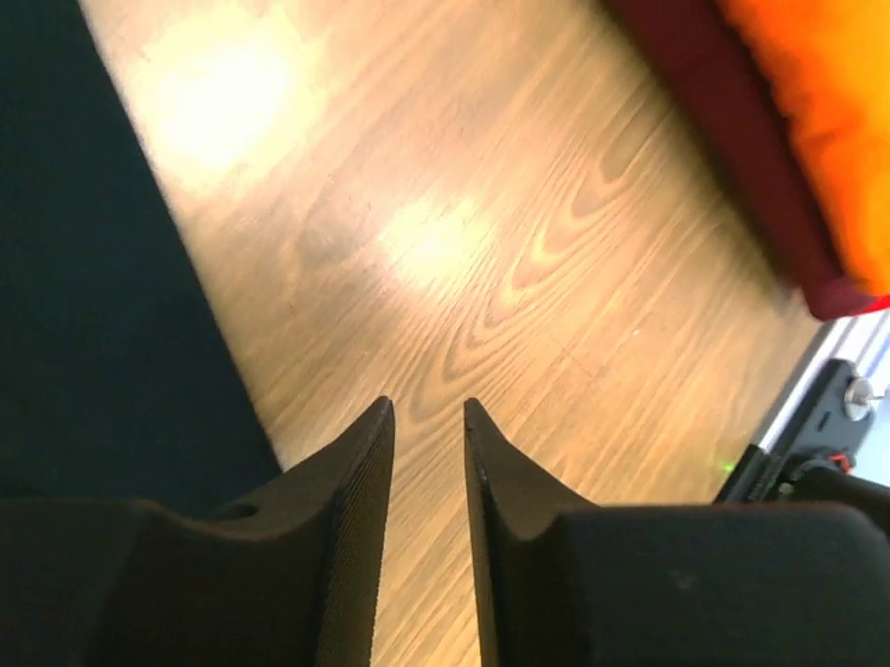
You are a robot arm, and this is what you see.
Q1. Tell me if the tool tip is pointed at the black cloth at x=125, y=402 with no more than 4 cm of miss. Yes or no?
A1. No

